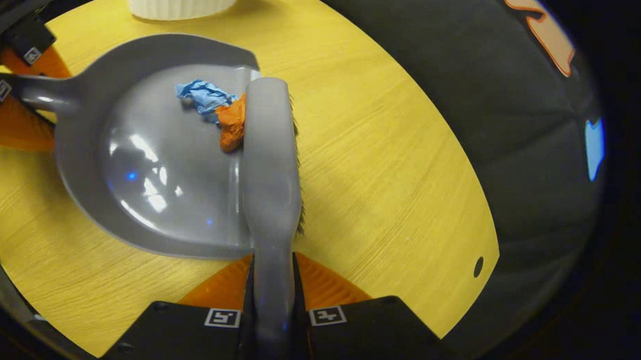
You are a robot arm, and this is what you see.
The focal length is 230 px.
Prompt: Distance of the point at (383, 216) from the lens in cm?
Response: 24.6 cm.

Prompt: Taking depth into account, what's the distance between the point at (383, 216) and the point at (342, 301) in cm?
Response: 16.8 cm.

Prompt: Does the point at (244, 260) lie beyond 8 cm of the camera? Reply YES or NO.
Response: YES.

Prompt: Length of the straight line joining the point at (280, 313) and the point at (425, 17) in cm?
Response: 55.5 cm.

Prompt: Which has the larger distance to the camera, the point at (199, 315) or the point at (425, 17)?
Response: The point at (425, 17).

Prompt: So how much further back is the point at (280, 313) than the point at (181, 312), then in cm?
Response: 2.7 cm.

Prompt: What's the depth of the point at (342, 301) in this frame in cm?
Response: 8.9 cm.

